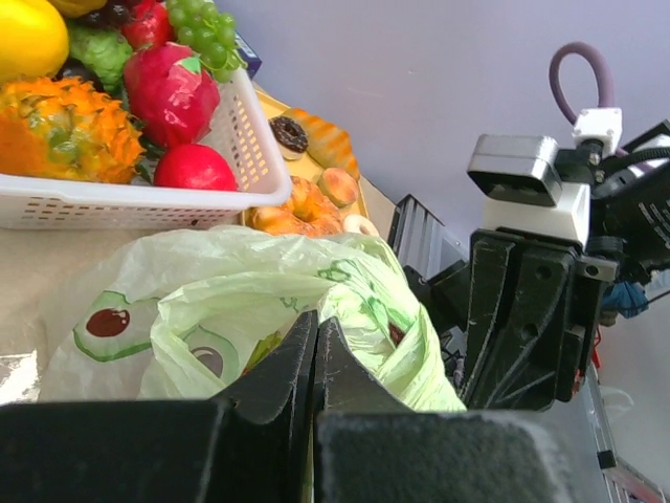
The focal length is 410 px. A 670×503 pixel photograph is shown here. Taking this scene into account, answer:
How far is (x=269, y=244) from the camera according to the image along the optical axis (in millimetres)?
195

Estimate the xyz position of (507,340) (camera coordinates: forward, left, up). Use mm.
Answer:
(225, -92, -47)

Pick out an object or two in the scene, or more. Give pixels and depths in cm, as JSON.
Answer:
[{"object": "white slotted basket", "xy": [127, 202], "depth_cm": 28.4}]

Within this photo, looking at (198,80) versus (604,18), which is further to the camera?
(604,18)

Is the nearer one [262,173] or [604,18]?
[262,173]

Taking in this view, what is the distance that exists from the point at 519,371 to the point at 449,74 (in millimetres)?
535

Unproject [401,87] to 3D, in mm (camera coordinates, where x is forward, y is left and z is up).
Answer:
(664, -97, 273)

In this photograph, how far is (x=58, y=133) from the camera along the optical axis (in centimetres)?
27.7

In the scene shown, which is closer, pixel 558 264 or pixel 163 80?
pixel 558 264

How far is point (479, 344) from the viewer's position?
233 mm

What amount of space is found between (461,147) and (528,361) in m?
0.532

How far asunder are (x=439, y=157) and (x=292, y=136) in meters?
0.275

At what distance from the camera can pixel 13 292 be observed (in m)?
0.302

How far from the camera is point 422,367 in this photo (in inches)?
7.38

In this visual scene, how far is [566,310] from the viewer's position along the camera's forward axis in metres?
0.224

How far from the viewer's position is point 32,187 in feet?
0.806

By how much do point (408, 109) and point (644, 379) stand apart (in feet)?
5.843

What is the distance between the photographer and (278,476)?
73 millimetres
